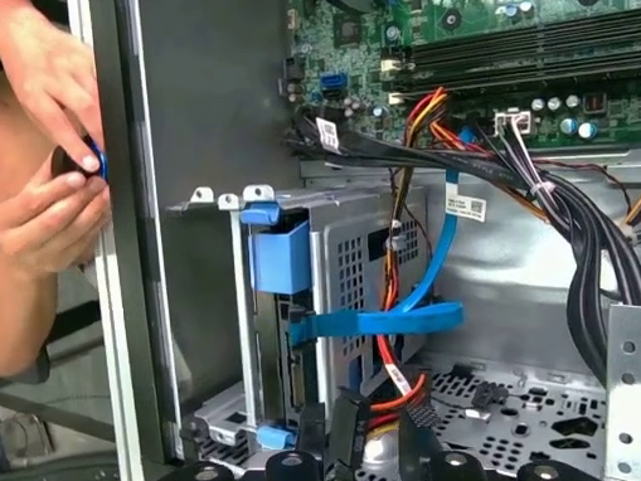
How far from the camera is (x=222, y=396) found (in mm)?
289

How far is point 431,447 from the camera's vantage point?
0.128 metres

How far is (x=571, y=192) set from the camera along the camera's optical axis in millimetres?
227

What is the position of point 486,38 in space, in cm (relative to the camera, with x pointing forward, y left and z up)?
(28.6, -9.7, 11.8)

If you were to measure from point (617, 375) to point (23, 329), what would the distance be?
681 millimetres

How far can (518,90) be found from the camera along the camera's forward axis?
0.278 meters

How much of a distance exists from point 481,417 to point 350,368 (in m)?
0.090

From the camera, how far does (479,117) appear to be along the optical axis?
0.900ft

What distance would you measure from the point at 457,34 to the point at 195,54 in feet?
0.511

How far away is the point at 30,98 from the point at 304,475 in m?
0.483

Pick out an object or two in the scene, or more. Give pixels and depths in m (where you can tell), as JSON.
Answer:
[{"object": "disk", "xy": [278, 272], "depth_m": 0.222}, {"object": "flat blue wire", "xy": [373, 322]}]

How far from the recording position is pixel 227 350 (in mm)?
315

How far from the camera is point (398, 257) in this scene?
0.296 m

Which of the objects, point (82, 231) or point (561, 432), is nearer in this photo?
point (561, 432)

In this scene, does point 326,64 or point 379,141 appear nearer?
point 379,141

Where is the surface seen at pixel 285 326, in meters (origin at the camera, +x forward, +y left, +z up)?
(0.234, 0.016, -0.040)

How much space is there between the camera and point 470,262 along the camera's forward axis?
0.335m

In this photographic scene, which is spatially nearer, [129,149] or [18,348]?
[129,149]
